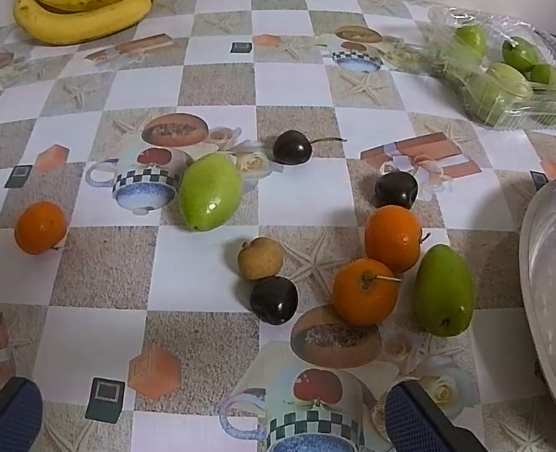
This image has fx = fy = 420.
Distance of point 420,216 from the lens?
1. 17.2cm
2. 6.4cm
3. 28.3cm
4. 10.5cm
3
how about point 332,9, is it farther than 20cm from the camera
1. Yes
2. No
1
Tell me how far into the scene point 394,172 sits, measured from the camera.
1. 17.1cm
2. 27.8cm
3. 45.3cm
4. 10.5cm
2
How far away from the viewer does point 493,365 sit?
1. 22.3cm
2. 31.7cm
1
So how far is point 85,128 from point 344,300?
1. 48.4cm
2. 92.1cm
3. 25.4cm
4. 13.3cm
3
